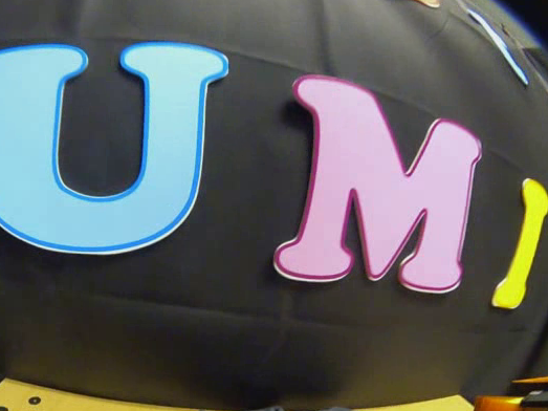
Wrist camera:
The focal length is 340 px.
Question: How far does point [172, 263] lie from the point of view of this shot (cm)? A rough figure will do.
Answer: 41 centimetres

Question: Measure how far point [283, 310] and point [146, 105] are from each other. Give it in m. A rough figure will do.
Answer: 0.36 metres

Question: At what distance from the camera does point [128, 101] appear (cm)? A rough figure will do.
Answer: 37 centimetres

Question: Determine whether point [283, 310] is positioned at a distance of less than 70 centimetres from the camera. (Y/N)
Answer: Y

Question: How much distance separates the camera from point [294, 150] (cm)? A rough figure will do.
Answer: 43 centimetres

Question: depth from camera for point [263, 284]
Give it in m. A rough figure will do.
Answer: 0.44 metres

